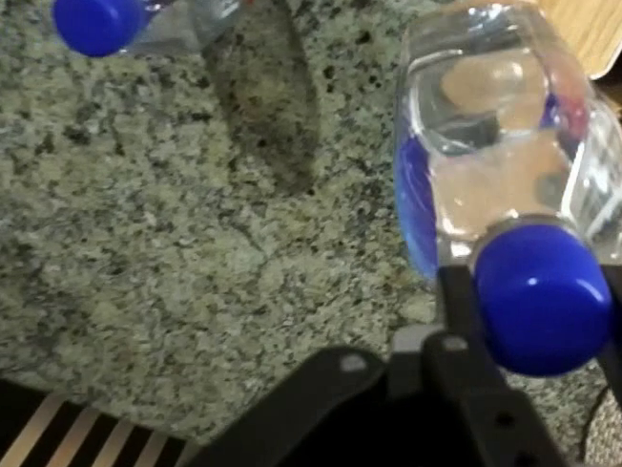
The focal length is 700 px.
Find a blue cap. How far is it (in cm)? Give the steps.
Location: (542, 285)
Edges: (526, 225), (563, 373)
Size in the image = sqrt((563 - 526)^2 + (373 - 225)^2) = 153 px
True size ≈ 3.5 cm
Depth = focal length * true size / size in the image = 700 * 3.5 / 153 = 16.0 cm
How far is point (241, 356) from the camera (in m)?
0.637
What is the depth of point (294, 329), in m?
0.613
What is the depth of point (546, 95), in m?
0.200
